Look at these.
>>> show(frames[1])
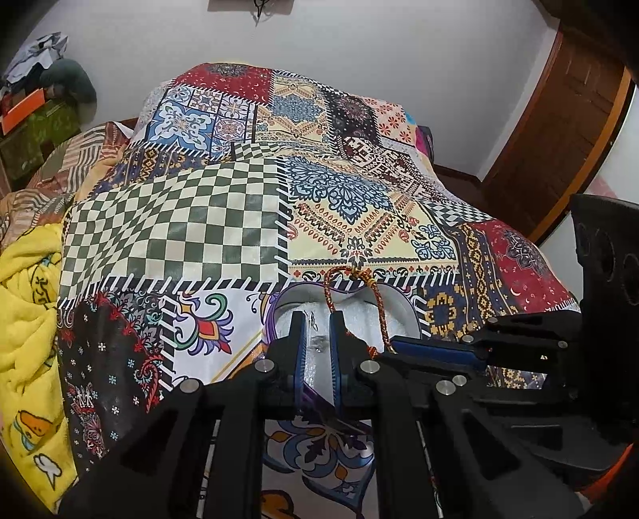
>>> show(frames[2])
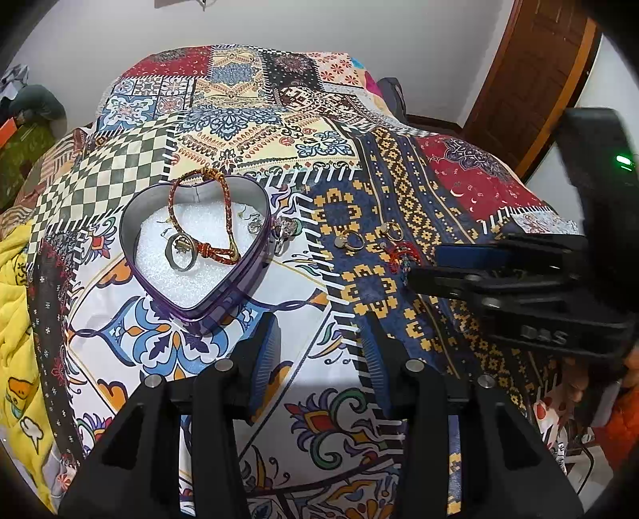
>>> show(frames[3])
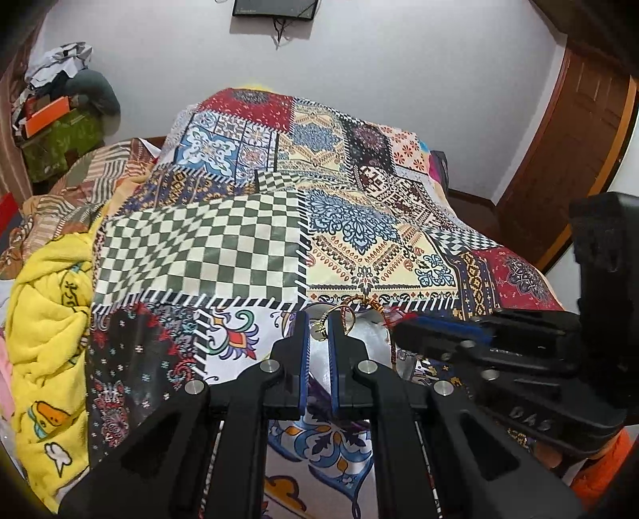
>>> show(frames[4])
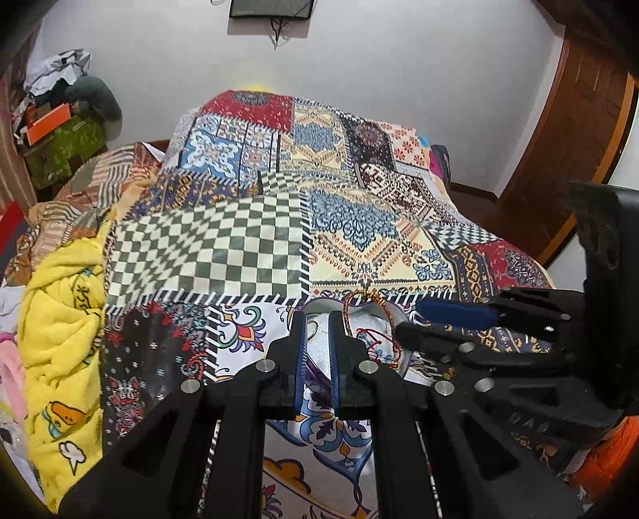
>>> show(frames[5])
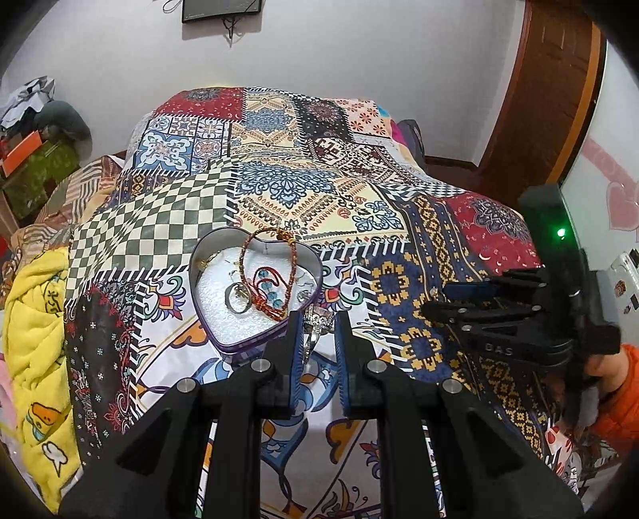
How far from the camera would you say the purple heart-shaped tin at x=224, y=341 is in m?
0.135

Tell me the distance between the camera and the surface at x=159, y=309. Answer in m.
0.157

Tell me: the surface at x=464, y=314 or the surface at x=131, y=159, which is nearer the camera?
surface at x=464, y=314

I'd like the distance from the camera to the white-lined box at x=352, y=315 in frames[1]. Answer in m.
0.163

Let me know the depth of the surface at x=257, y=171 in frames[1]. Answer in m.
0.223

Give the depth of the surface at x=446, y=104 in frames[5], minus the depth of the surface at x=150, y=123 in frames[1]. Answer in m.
1.058

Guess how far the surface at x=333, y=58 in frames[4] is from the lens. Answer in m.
0.983

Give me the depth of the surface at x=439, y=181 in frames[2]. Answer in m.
0.233

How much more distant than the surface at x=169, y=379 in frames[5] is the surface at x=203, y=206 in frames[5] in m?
0.091

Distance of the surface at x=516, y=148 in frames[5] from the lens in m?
1.318

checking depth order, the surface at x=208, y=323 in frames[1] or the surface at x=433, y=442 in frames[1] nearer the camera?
surface at x=433, y=442 in frames[1]

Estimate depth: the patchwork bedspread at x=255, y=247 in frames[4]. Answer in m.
0.232

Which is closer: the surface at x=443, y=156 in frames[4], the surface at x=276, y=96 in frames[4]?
surface at x=276, y=96 in frames[4]

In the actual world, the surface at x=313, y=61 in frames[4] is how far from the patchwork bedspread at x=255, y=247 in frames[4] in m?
1.273

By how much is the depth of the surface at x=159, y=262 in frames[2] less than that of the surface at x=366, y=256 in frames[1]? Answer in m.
0.081

